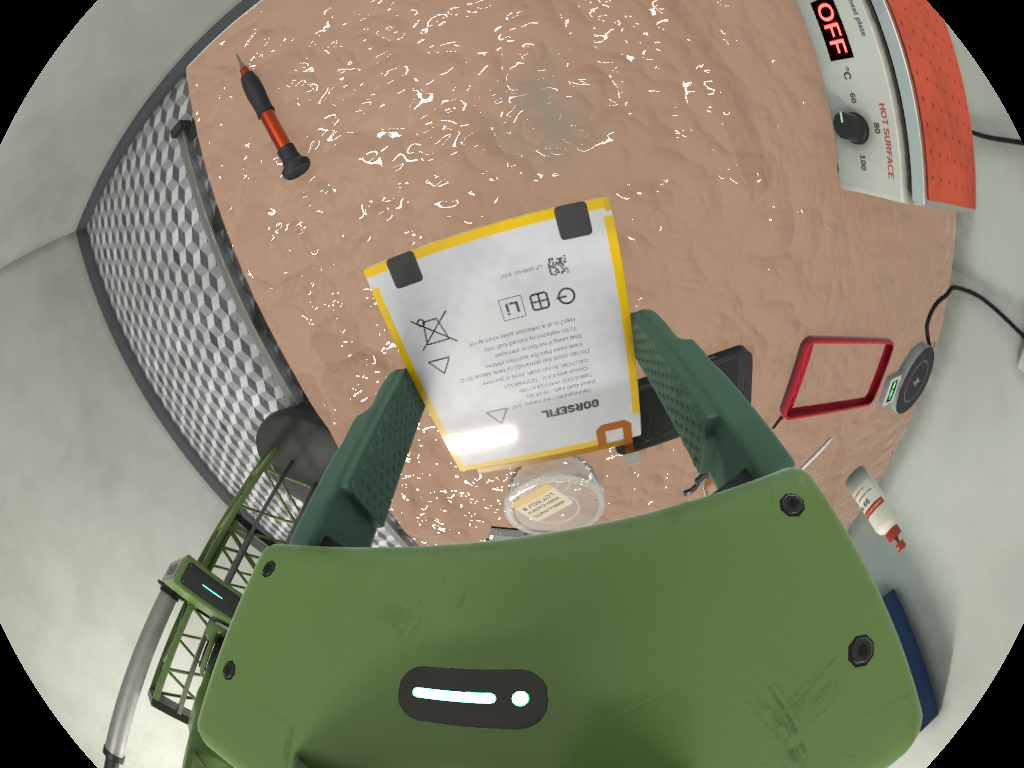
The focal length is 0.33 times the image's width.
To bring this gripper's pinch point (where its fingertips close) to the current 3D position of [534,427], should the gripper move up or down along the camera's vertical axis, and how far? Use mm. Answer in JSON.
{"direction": "down", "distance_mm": 31}

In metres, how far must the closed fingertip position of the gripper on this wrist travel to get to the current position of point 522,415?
0.03

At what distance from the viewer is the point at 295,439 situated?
0.94 metres

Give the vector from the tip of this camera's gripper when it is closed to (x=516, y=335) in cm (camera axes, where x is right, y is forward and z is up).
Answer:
(-0.2, -0.9, 0.9)

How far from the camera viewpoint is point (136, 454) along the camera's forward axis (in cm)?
100.1

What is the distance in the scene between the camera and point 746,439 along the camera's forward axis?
0.202 feet

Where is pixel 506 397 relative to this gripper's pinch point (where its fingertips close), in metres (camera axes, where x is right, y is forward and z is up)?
(-0.006, 0.007, -0.016)

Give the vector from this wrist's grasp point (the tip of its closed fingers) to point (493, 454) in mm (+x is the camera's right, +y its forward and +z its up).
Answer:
(-13, 26, -46)

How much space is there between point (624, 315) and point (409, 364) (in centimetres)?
9.3

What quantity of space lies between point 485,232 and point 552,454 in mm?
111

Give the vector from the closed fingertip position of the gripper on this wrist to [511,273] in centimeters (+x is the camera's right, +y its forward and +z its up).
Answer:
(-0.4, -2.3, 3.1)

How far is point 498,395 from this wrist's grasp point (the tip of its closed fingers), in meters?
0.02

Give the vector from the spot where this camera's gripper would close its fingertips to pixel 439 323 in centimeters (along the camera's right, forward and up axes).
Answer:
(-3.3, -1.2, 1.4)

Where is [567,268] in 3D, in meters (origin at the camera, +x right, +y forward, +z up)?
(0.021, 0.121, 0.043)

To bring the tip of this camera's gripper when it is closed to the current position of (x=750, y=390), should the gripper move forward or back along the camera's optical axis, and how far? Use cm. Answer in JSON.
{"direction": "forward", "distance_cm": 6.7}

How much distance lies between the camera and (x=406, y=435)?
0.13 m

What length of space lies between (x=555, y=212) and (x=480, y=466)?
0.422 ft

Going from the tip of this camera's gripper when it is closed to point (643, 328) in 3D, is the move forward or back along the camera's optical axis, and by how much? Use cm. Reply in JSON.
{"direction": "back", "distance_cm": 2.9}

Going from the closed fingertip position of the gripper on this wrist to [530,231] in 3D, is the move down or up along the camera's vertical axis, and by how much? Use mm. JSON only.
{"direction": "up", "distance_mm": 45}

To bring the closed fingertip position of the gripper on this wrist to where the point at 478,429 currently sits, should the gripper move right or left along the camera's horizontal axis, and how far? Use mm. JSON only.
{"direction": "left", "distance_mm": 20}
